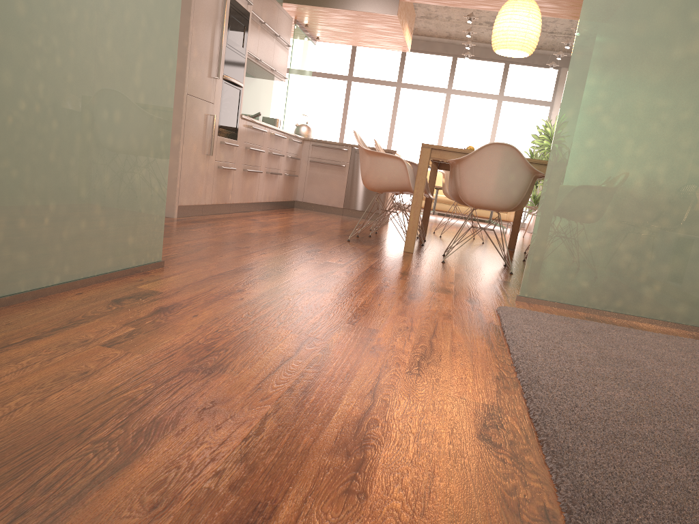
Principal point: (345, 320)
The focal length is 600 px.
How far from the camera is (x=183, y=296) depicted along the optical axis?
212cm

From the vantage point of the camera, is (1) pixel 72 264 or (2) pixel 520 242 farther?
(2) pixel 520 242

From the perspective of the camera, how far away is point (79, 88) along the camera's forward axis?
1.85 m

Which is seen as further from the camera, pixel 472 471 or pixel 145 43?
pixel 145 43

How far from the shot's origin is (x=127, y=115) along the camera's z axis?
213 cm

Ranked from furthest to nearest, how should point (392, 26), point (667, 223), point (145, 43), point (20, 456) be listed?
point (392, 26), point (667, 223), point (145, 43), point (20, 456)

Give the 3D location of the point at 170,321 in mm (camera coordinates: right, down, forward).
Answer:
(-519, 2, 1795)

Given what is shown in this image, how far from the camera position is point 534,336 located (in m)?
2.24

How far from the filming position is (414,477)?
1.06 meters

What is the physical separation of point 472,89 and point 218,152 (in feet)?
27.4

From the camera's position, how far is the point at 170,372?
4.52 ft

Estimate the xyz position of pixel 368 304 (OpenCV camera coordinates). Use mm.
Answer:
(95, -65, 2464)

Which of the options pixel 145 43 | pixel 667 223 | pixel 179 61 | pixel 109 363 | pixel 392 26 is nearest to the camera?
pixel 109 363

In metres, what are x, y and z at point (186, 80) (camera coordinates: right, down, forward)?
(-1.14, -1.73, 4.33)

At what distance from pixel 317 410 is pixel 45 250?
1085 millimetres

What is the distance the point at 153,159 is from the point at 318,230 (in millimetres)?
3009

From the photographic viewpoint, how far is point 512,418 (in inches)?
55.8

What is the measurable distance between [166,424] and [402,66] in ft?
40.4

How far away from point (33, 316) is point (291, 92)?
8.44 m

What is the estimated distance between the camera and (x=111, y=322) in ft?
5.55

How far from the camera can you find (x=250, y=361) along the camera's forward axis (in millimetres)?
1541

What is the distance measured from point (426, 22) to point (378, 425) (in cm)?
1125

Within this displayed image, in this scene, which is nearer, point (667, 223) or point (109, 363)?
point (109, 363)
